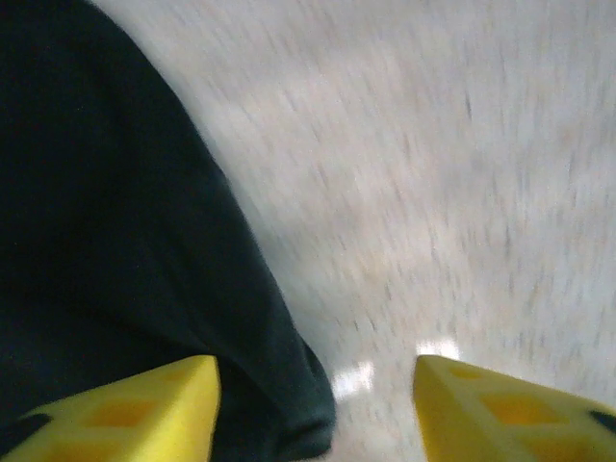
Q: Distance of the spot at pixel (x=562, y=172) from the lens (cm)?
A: 17.1 centimeters.
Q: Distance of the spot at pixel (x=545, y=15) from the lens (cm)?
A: 16.4 centimeters.
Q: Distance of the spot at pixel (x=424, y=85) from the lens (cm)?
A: 16.9 centimeters.
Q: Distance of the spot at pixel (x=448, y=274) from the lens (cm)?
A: 17.7 centimeters.
